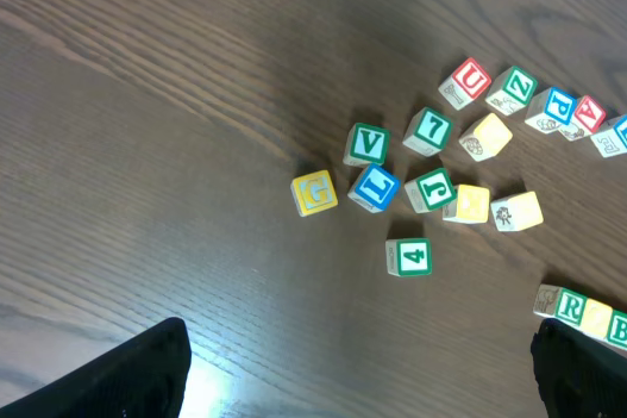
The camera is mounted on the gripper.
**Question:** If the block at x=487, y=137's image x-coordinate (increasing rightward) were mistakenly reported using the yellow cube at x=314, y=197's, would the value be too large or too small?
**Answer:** too small

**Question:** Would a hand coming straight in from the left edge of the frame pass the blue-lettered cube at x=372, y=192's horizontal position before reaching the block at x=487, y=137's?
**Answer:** yes

